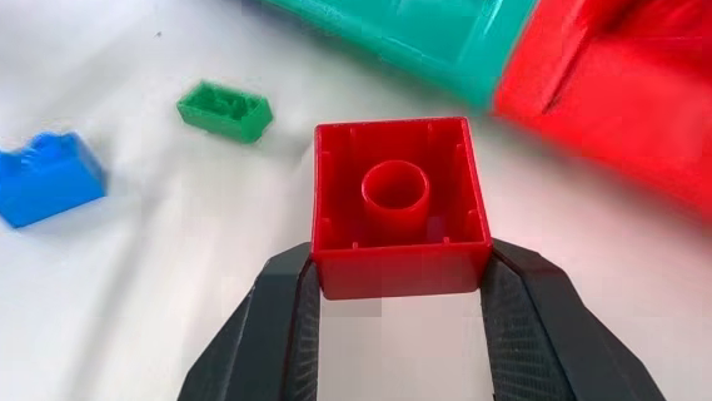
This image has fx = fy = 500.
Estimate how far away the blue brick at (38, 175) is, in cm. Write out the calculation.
Real size ≈ 2.3 cm
Edges: (28, 146), (53, 213)
Size in pixels = sqrt((53 - 28)^2 + (213 - 146)^2) = 72 px
Distance from the camera = focal length * real size / size in pixels = 500 * 2.3 / 72 = 16.0 cm
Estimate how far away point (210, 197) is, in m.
0.173
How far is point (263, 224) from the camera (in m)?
0.162
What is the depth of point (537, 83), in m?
0.131
